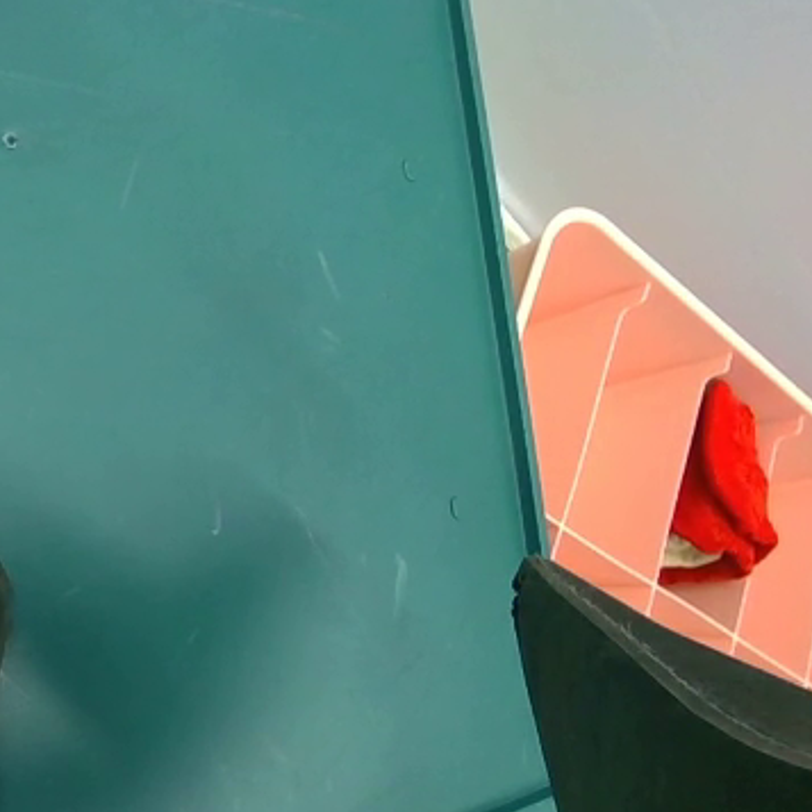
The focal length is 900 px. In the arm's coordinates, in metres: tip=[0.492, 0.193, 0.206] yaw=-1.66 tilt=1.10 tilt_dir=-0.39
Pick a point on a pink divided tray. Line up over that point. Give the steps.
Pink divided tray: at (622, 346)
Spot straight below the gripper: (194, 584)
Offset right in the picture ≈ 0.259 m
Offset up in the picture ≈ 0.110 m
Picture right, in the arm's axes = (cos(yaw), sin(yaw)) = (cos(-1.66), sin(-1.66)) = (-0.089, -0.996)
Picture up, in the arm's axes = (-sin(yaw), cos(yaw)) = (0.996, -0.089)
Move = offset right * picture right + offset up * picture up = 0.259 * (-0.089, -0.996) + 0.110 * (0.996, -0.089) = (0.087, -0.268) m
New position = tip + move = (0.492, 0.193) + (0.087, -0.268) = (0.579, -0.075) m
Distance to move = sqrt(0.087^2 + (-0.268)^2) = 0.282 m
Lined up before moving (within 0.02 m)? 0.282 >= 0.02, so no
